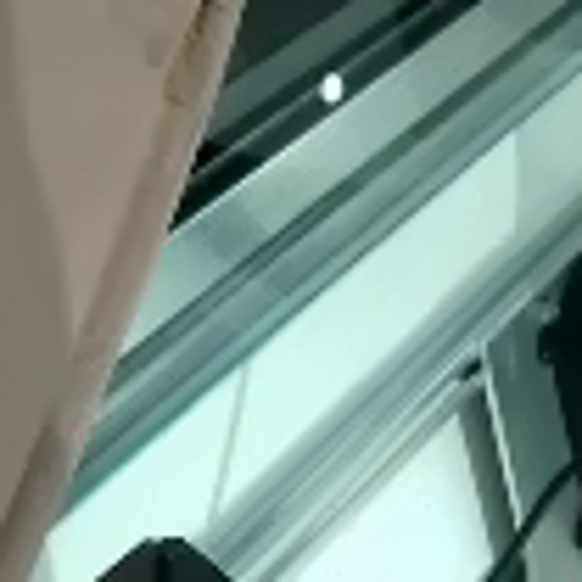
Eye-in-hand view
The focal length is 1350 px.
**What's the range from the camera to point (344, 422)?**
47.7 centimetres.

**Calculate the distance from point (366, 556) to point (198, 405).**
11.0 centimetres.

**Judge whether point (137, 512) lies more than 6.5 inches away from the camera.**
Yes.

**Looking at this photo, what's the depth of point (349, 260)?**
46.7 centimetres.

